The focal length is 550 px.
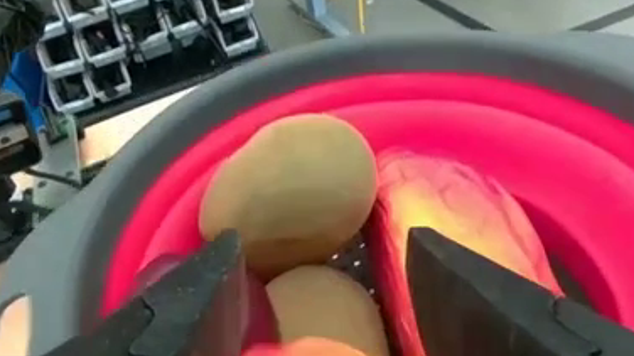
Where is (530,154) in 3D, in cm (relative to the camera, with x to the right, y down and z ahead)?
(7.6, -0.9, 20.1)

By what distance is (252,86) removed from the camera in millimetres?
218

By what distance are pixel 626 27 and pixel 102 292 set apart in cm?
247.0

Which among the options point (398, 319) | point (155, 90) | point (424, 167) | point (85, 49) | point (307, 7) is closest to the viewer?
point (398, 319)

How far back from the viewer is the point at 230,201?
0.17 meters

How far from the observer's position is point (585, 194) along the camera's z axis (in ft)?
0.61

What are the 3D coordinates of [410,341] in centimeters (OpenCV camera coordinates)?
(2.6, 4.6, 15.7)

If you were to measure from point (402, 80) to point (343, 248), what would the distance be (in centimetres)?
7.9

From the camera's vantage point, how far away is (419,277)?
101mm

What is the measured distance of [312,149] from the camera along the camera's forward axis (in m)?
0.17

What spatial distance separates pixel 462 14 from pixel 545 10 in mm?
338

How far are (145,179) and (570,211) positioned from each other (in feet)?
0.48

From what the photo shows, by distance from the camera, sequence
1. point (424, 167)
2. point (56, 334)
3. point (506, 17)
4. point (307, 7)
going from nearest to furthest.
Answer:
1. point (56, 334)
2. point (424, 167)
3. point (506, 17)
4. point (307, 7)

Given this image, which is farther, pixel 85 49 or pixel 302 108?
pixel 85 49

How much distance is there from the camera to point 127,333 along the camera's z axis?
6.3 centimetres

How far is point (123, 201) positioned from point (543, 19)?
2484 millimetres

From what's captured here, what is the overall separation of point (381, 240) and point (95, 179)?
99 millimetres

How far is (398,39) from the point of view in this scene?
0.718 feet

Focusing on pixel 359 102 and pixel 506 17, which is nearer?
pixel 359 102

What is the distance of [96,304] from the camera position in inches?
6.12

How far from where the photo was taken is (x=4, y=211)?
48.5cm

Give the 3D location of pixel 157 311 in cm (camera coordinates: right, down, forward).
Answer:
(-2.0, 1.7, 6.8)

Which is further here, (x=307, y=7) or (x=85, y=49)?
(x=307, y=7)
